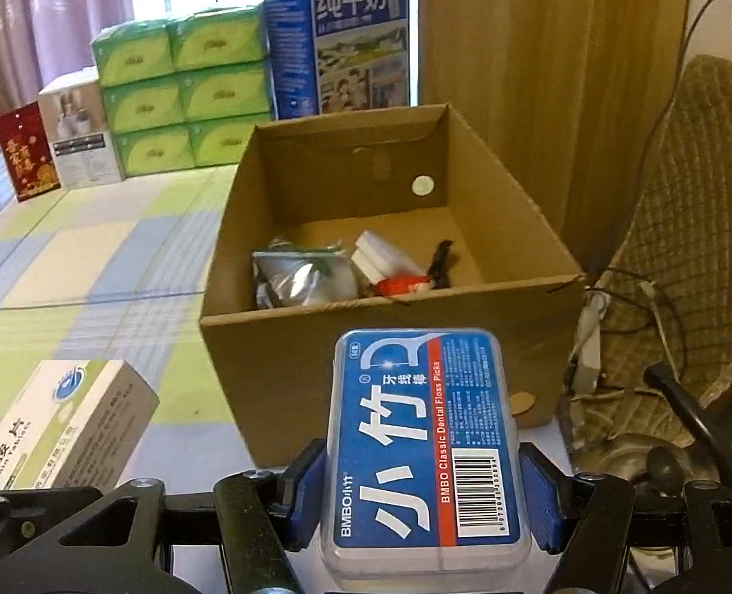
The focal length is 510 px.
The camera's distance to pixel [405, 234] comes out to 56 cm.
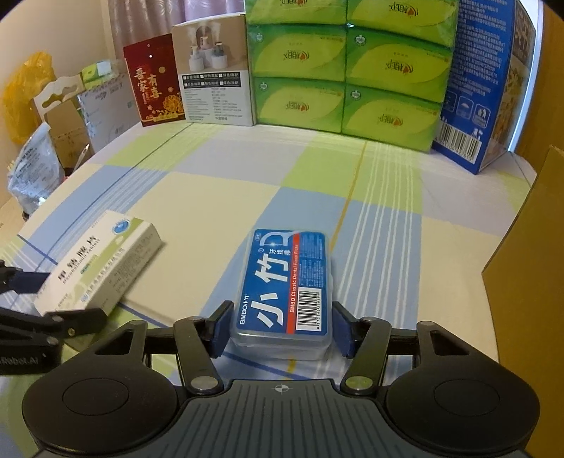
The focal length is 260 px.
The camera's distance to pixel [365, 327] comes out to 10 cm.
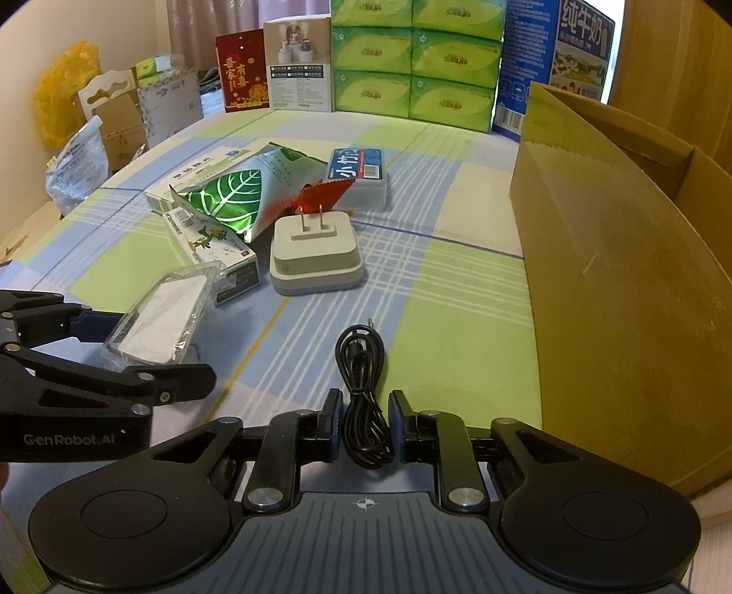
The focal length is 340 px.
The camera's distance to pixel [367, 474] comes out to 14 cm.
